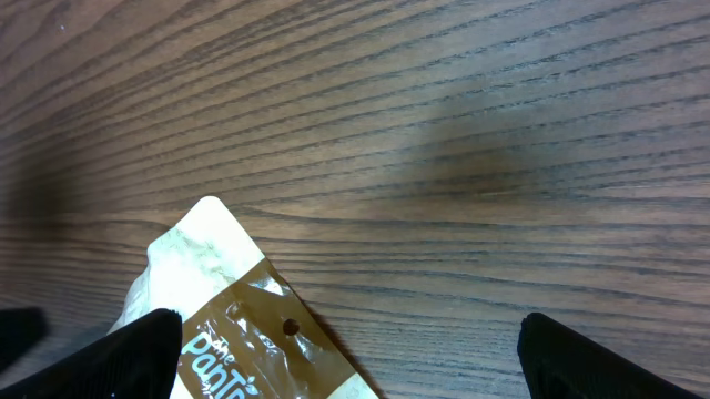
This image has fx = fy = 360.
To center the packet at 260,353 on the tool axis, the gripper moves 4 centimeters to the left and 7 centimeters down.
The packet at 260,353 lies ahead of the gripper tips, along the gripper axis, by 5 centimeters.
